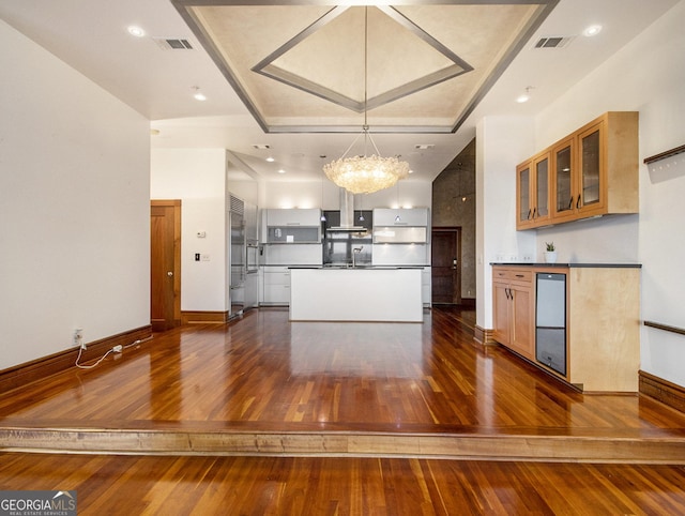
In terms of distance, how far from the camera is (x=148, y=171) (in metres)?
4.60

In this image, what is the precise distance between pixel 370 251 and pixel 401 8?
238 inches

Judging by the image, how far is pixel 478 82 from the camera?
3.87m

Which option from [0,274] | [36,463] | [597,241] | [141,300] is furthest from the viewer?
[141,300]

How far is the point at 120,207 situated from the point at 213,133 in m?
1.75

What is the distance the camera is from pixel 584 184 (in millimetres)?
3123

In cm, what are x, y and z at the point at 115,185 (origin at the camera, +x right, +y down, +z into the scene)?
(-268, -85, 396)

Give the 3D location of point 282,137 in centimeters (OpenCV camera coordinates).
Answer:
(-93, -185, 517)

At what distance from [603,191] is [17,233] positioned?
4.96 meters

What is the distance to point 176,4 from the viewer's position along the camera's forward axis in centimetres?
247

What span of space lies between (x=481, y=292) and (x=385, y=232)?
3857mm

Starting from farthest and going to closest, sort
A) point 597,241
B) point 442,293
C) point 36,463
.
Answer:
1. point 442,293
2. point 597,241
3. point 36,463

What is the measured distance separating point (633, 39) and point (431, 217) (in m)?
5.68

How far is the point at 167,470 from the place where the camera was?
1.88 metres

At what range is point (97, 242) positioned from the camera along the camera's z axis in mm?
3715

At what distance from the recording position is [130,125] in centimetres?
420

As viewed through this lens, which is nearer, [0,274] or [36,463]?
[36,463]

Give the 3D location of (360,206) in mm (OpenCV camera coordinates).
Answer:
(431, -1268, 8203)

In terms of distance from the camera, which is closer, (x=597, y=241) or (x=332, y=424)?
(x=332, y=424)

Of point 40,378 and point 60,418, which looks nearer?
point 60,418

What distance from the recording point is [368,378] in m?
3.02

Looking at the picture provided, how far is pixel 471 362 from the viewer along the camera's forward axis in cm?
355

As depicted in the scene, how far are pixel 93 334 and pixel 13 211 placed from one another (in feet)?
4.89
